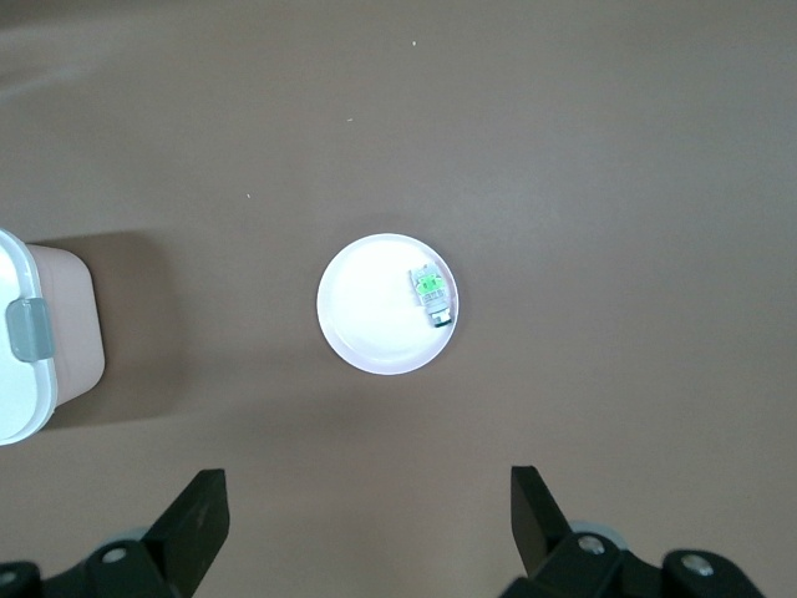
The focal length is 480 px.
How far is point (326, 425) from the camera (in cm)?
66.1
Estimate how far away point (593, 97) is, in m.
0.62
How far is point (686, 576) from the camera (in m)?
0.09
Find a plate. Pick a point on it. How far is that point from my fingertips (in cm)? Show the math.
Where the fingertips would meet: pixel (369, 476), depth ≈ 16.4 cm
Plate: pixel (375, 323), depth ≈ 64.4 cm
Ahead = object depth − fingertip depth = 64.4 − 16.4 = 48.0 cm
Right of the fingertips ≈ -2.4 cm
Down from the fingertips ≈ -3.0 cm
Distance = √(ahead² + right² + down²) = √(48.0² + (-2.4)² + (-3.0)²) = 48.2 cm
